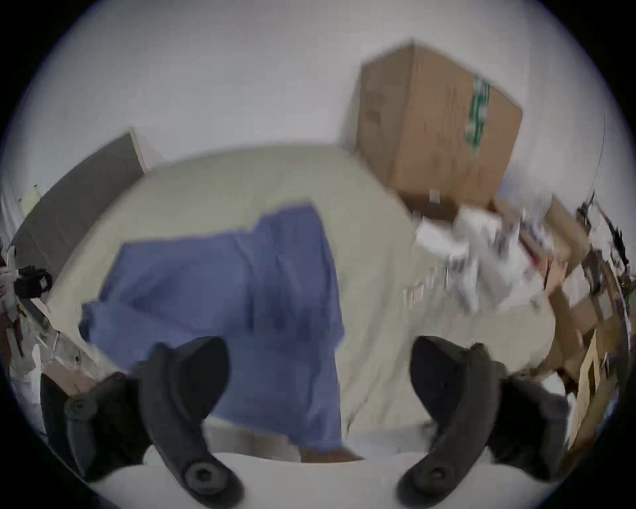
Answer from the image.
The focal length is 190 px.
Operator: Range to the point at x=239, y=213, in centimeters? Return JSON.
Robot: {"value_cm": 47.7}
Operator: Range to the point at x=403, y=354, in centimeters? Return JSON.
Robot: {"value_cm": 25.1}
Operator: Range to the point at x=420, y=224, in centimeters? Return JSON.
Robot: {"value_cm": 47.5}
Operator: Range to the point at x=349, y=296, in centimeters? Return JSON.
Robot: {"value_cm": 32.3}
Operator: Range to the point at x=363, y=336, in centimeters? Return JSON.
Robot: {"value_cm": 27.4}
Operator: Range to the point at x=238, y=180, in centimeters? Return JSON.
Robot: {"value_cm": 62.1}
